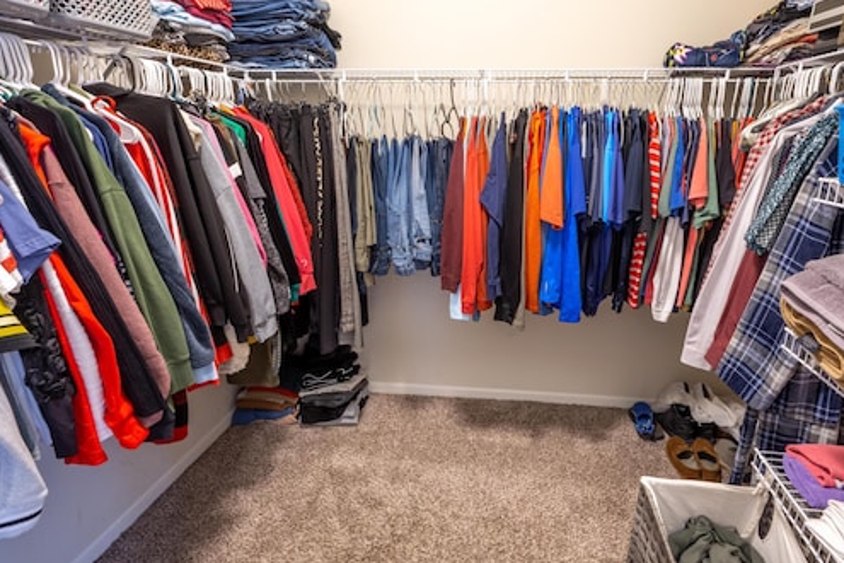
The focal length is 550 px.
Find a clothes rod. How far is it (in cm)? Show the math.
Position in the image: (483, 75)
Edge pixels: (232, 75), (769, 75)
Size in the image = 769 - 232 = 537 px
Physical size ≈ 249.4 cm
Distance from the camera = focal length × physical size / size in the image = 550 × 249.4 / 537 = 255.4 cm
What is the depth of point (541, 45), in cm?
247.0
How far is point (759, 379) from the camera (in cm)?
131.4
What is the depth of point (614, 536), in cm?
202.3
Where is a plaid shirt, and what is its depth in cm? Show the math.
Position in the image: (764, 325)
Edge pixels: (764, 447), (832, 144)
Size in the image = √((832 - 764)² + (447 - 144)²) = 311 px
Physical size ≈ 73.0 cm
Distance from the camera = focal length × physical size / size in the image = 550 × 73.0 / 311 = 129.1 cm
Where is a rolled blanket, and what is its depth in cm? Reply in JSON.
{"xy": [832, 355], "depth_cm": 102.2}
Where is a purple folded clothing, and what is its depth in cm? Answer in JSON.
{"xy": [831, 493], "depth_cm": 109.5}
